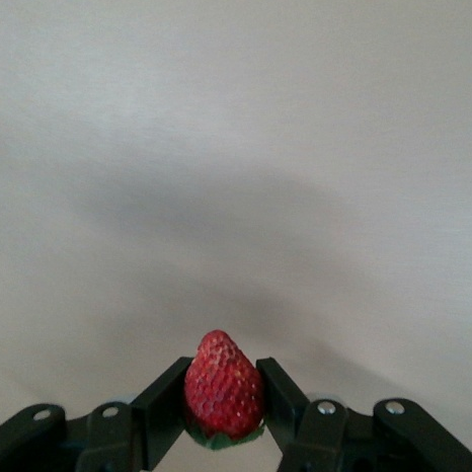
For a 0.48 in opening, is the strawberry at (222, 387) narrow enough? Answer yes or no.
No.

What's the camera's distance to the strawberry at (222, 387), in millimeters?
127

